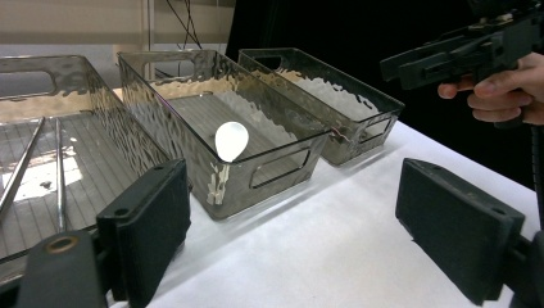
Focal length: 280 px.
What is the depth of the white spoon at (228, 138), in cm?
37.9
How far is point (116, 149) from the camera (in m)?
0.321
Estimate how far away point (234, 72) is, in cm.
43.4
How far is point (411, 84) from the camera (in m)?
0.263
